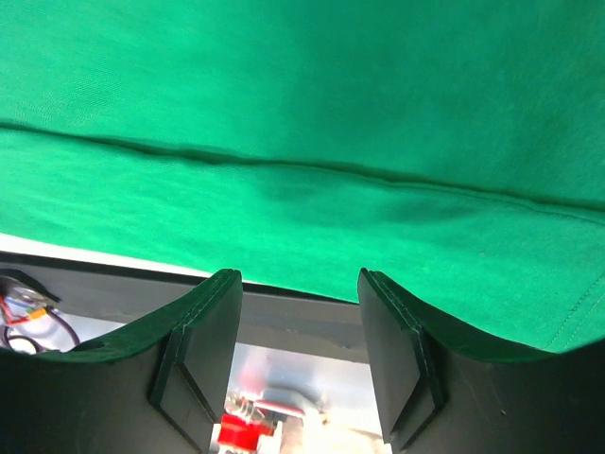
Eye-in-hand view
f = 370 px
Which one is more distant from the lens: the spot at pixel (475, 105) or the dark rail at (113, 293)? The dark rail at (113, 293), it's more distant.
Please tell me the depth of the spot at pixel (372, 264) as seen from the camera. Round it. Its depth is about 19cm.
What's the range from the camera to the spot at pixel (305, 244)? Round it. Maybe 20cm.
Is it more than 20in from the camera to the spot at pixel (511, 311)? no
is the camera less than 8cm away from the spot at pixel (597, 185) no
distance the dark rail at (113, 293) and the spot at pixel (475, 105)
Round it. About 35cm.
